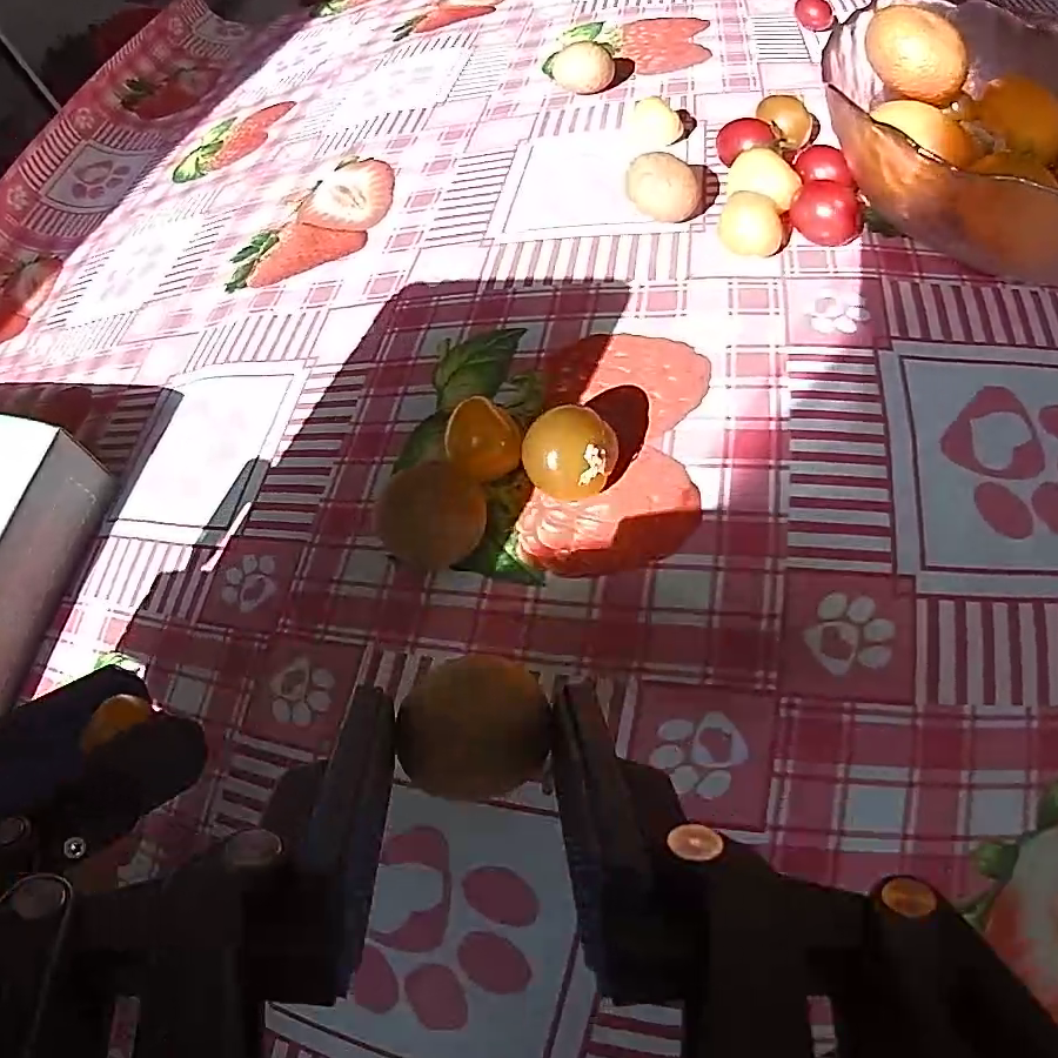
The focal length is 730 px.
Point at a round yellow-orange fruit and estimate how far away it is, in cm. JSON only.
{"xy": [473, 725], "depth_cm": 11.2}
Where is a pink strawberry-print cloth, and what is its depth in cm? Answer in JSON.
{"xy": [1029, 455], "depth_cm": 13.4}
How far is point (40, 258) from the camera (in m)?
0.404
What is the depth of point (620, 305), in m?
0.202
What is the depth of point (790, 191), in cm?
18.3
